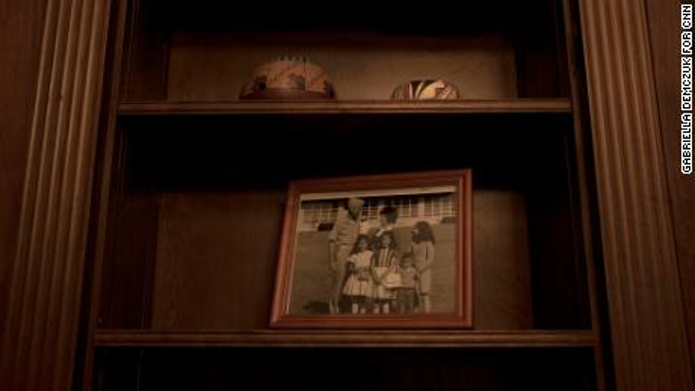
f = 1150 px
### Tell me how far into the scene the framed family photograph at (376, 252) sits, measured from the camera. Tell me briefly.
The distance between the lens and the framed family photograph at (376, 252) is 1.91 metres.

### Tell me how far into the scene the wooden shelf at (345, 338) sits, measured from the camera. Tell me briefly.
The distance between the lens and the wooden shelf at (345, 338) is 1.73 metres.

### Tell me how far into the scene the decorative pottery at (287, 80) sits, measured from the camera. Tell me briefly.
The distance between the lens and the decorative pottery at (287, 80) is 1.93 metres.

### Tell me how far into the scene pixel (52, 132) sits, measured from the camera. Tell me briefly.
The distance between the lens and pixel (52, 132) is 1.77 metres.

